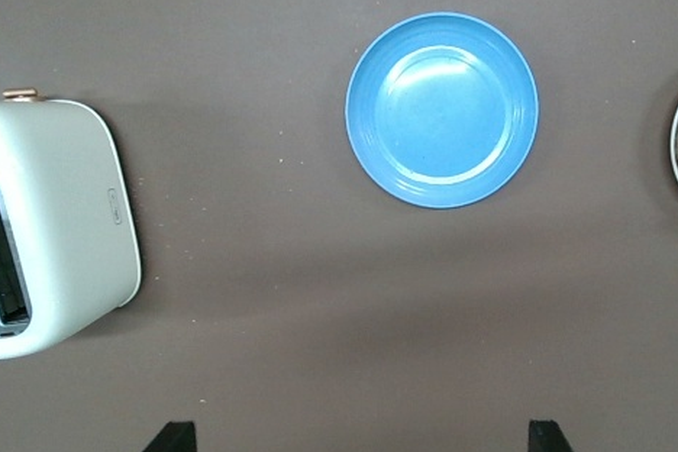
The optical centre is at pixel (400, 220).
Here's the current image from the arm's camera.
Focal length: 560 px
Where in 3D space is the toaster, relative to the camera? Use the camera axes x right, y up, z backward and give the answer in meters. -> (-0.311, 0.042, -0.463)
